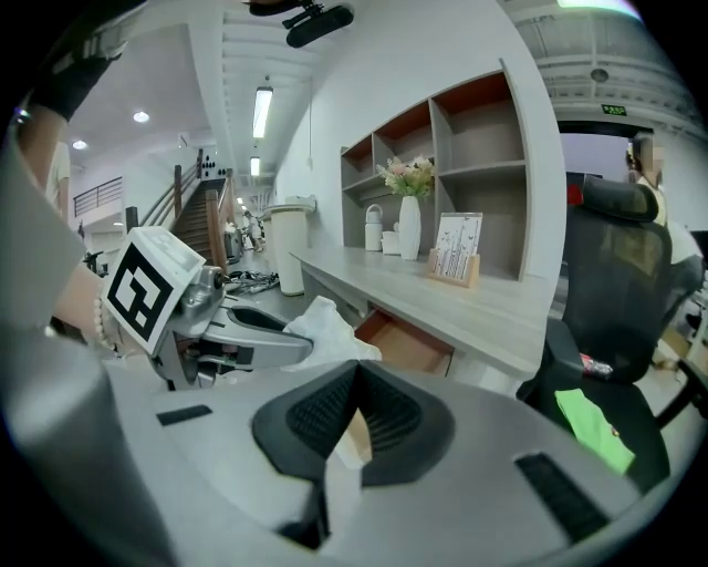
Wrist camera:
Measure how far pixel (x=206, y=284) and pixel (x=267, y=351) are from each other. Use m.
0.085 m

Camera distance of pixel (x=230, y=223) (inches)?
131.0 in

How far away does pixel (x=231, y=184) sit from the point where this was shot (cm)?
323.8 cm

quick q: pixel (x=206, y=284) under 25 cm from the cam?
Yes

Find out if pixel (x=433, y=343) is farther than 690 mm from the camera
No

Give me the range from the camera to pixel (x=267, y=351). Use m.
0.129 m

